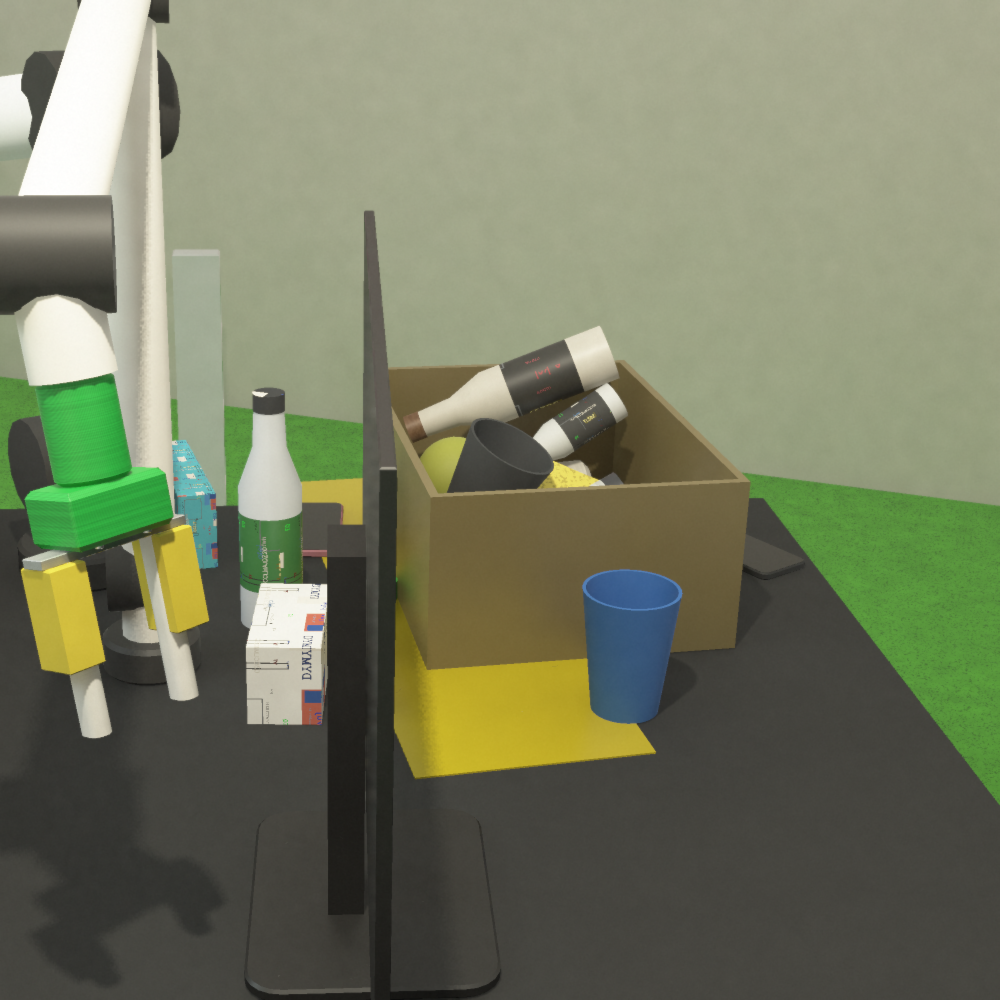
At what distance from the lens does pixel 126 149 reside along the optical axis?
4.451 ft

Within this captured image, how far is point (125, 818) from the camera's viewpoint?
4.174 feet

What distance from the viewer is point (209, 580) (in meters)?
1.694

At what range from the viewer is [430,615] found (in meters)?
1.501

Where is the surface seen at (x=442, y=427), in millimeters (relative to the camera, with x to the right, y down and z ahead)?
(-61, -77, 1765)

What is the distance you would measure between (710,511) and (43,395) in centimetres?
74.9

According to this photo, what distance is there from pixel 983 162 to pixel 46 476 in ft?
10.738

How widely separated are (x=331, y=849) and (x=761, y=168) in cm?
358.9

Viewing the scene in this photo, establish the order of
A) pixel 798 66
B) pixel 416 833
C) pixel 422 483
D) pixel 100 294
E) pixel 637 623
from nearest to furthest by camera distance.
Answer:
pixel 100 294 → pixel 416 833 → pixel 637 623 → pixel 422 483 → pixel 798 66

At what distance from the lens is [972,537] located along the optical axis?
433.5 cm

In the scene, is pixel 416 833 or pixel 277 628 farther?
pixel 277 628

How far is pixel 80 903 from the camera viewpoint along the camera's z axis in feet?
3.831

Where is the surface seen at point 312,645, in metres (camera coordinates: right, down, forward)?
(-0.158, 0.123, 1.395)

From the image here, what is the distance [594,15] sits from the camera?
14.525 ft

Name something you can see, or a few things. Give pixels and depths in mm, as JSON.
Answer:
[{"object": "cup", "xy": [493, 470], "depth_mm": 1574}, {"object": "bottle", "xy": [581, 422], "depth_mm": 1744}]

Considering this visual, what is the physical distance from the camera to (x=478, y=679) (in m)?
1.506

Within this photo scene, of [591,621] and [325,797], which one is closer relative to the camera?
[325,797]

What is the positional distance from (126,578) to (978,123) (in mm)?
3364
